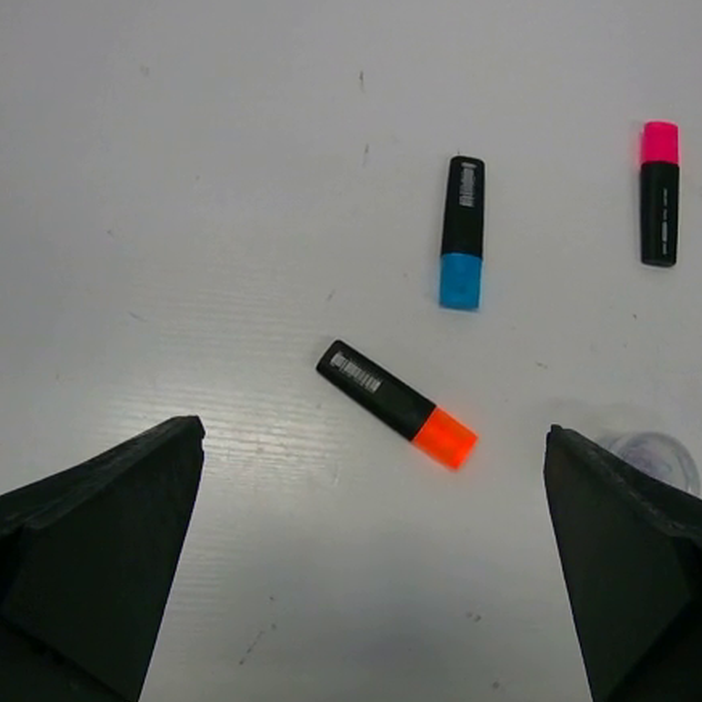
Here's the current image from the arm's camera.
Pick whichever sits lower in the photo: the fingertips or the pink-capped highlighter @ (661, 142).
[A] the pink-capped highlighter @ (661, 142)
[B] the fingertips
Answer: B
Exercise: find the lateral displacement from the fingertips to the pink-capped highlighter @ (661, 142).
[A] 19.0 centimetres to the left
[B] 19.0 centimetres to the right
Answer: B
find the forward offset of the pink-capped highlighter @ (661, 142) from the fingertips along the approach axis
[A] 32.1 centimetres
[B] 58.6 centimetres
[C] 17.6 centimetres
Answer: A
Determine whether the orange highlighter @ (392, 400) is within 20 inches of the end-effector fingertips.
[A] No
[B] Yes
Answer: B
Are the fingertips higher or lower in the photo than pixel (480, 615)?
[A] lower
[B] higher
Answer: B
